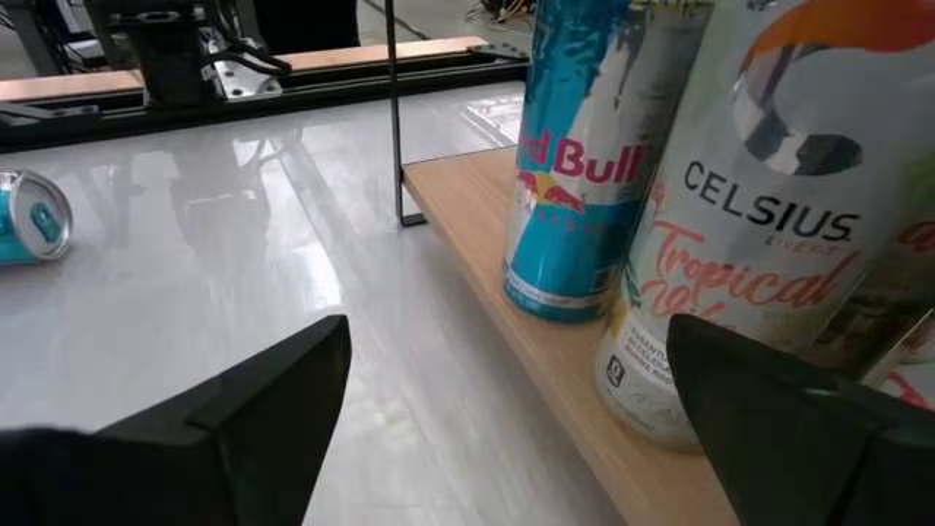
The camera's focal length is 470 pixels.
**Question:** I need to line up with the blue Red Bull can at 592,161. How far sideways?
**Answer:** I'd say 1.2 inches to the right.

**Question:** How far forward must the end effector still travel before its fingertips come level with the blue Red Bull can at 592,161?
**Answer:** The blue Red Bull can at 592,161: 2.4 inches.

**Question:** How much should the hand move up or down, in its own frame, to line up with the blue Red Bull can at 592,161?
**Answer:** It's 1.3 inches up.

